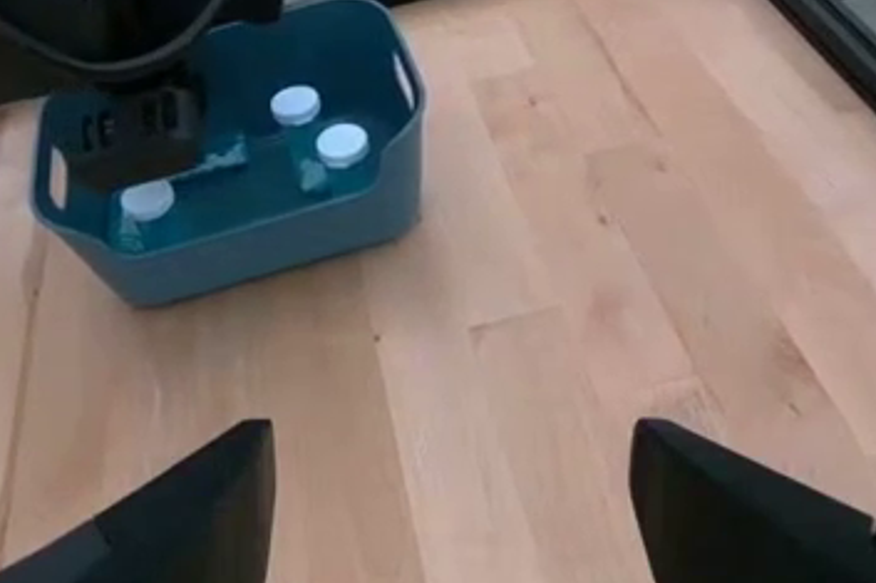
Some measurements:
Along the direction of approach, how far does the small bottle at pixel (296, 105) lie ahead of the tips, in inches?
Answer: 15.2 in
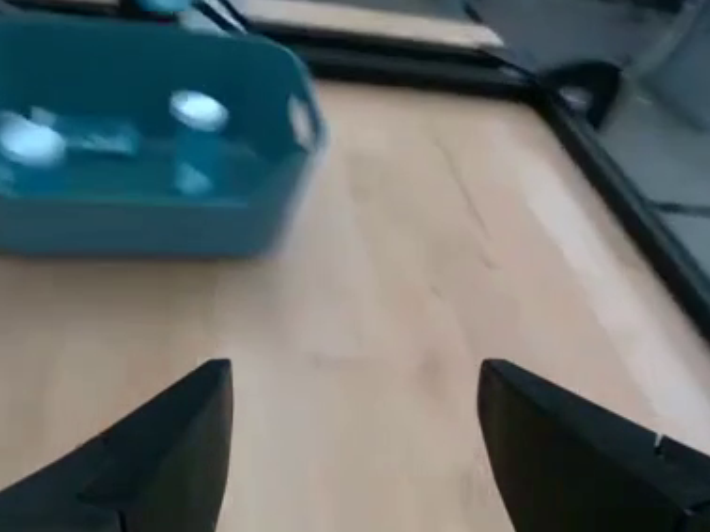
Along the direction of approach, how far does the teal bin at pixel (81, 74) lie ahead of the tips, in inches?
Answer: 12.3 in
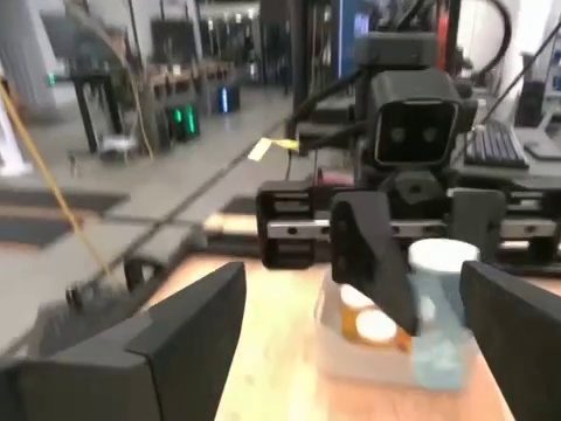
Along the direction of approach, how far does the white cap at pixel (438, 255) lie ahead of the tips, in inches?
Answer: 2.0 in
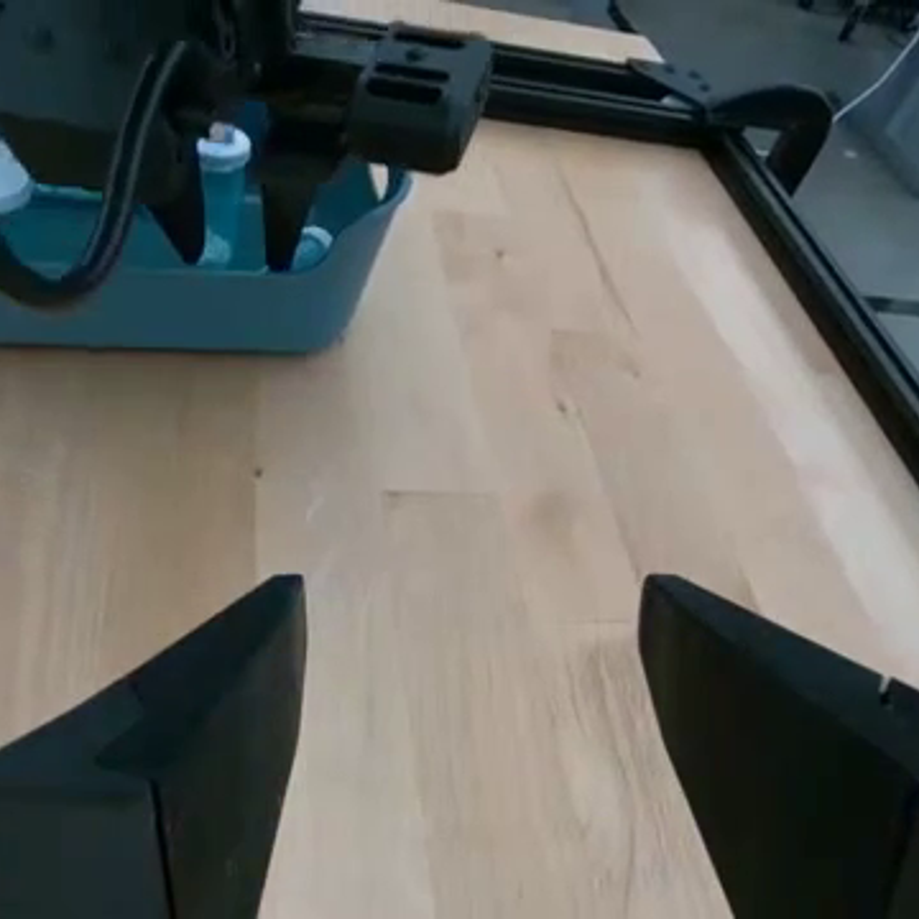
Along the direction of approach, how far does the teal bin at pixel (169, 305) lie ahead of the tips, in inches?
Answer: 8.4 in
